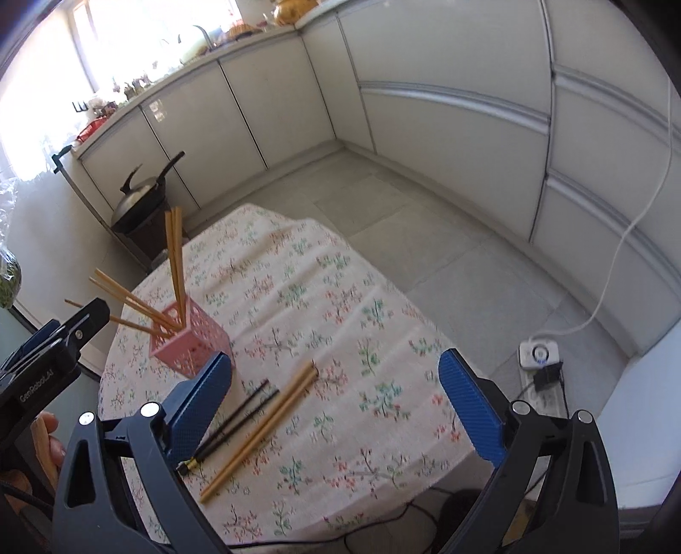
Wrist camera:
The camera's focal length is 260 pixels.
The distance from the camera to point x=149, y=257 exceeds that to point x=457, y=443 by 772 millimetres.
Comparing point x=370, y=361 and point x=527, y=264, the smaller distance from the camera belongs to point x=370, y=361.
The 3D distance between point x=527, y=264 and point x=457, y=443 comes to 603 millimetres.
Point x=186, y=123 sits 890 millimetres from the camera.
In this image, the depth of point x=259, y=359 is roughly 332 millimetres.
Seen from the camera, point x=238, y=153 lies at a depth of 1113 millimetres.
